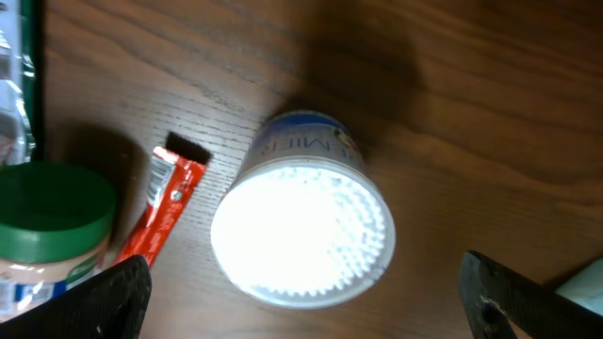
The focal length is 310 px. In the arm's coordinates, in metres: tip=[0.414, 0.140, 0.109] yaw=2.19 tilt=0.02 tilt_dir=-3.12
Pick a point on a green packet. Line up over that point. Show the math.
Green packet: pixel (17, 37)
Spot straight below the gripper: (298, 229)
Offset right in the image ~ -0.151 m
Offset up in the image ~ 0.069 m
Image right, in the arm's axes = (cos(yaw), sin(yaw)) = (cos(2.19), sin(2.19)) = (-0.580, 0.814)
Image up, in the arm's axes = (-sin(yaw), cos(yaw)) = (-0.814, -0.580)
Move = offset right * image right + offset up * image up = -0.151 * (-0.580, 0.814) + 0.069 * (-0.814, -0.580) = (0.031, -0.163) m
Goal = tip + move = (0.414, 0.140) + (0.031, -0.163) = (0.445, -0.023) m
Distance to move = sqrt(0.031**2 + (-0.163)**2) = 0.166 m
Lined up to begin with (within 0.02 m)? 0.166 >= 0.02, so no
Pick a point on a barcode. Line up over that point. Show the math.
Barcode: pixel (162, 169)
Spot straight below the gripper: (298, 229)
Offset right in the image ~ -0.086 m
Offset up in the image ~ -0.009 m (measured in the arm's xy plane; from this camera angle, the point appears above the landing spot)
Image right, in the arm's axes = (cos(yaw), sin(yaw)) = (cos(2.19), sin(2.19)) = (-0.580, 0.814)
Image up, in the arm's axes = (-sin(yaw), cos(yaw)) = (-0.814, -0.580)
Move = offset right * image right + offset up * image up = -0.086 * (-0.580, 0.814) + (-0.009) * (-0.814, -0.580) = (0.057, -0.065) m
Goal = tip + move = (0.414, 0.140) + (0.057, -0.065) = (0.471, 0.075) m
Distance to move = sqrt(0.057**2 + (-0.065)**2) = 0.086 m
Lined up to begin with (within 0.02 m)? 0.086 >= 0.02, so no
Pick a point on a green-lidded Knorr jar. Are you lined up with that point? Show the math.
Green-lidded Knorr jar: pixel (57, 197)
Spot straight below the gripper: (298, 229)
Offset right in the image ~ -0.142 m
Offset up in the image ~ -0.019 m (measured in the arm's xy plane; from this camera angle, the point appears above the landing spot)
Image right, in the arm's axes = (cos(yaw), sin(yaw)) = (cos(2.19), sin(2.19)) = (-0.580, 0.814)
Image up, in the arm's axes = (-sin(yaw), cos(yaw)) = (-0.814, -0.580)
Move = offset right * image right + offset up * image up = -0.142 * (-0.580, 0.814) + (-0.019) * (-0.814, -0.580) = (0.098, -0.105) m
Goal = tip + move = (0.414, 0.140) + (0.098, -0.105) = (0.512, 0.035) m
Distance to move = sqrt(0.098**2 + (-0.105)**2) = 0.144 m
Lined up (within 0.02 m)? 0.144 >= 0.02, so no
